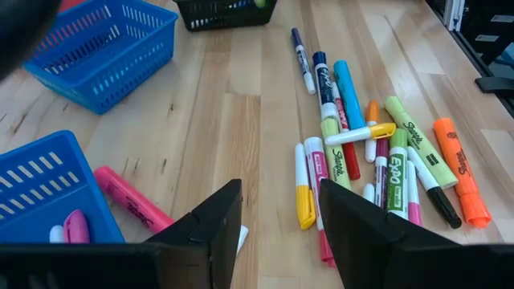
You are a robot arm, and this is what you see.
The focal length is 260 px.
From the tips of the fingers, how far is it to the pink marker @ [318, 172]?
It measures 0.138 meters.
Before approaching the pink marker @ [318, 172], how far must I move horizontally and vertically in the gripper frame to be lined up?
To center the pink marker @ [318, 172] on the tool axis, the gripper moves 0.044 meters to the right and 0.048 meters down.
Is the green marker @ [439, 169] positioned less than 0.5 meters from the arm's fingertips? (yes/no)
yes
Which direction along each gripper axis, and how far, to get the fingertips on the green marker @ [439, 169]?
It's 0.166 meters to the right, 0.051 meters down and 0.133 meters forward in the gripper's frame.
